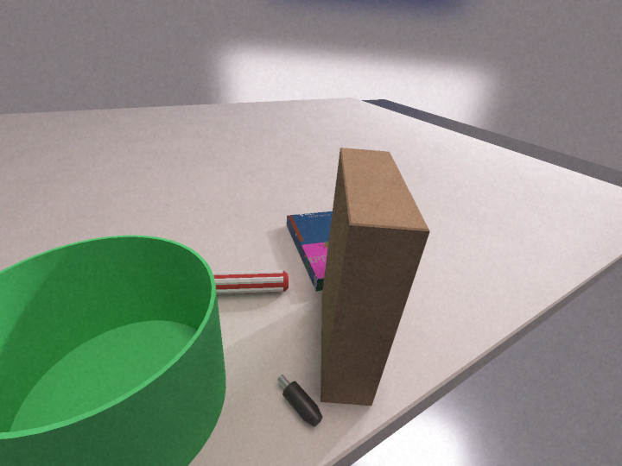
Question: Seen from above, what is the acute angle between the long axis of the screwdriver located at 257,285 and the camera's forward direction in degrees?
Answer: 80°

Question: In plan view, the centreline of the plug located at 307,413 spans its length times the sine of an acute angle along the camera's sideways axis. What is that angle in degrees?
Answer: 45°

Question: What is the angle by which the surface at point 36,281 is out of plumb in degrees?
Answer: 0°

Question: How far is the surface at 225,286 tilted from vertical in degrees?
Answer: 24°

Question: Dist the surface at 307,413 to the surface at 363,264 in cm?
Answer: 11.4 cm

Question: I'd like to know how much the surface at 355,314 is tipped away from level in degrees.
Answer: 90°

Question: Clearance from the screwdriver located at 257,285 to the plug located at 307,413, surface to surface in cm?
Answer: 8.2 cm

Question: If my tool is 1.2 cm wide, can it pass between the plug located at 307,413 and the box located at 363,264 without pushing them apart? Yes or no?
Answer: no

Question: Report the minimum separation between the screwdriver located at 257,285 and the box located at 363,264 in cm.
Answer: 3.2 cm

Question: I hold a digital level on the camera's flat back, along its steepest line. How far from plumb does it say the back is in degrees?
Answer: 33°

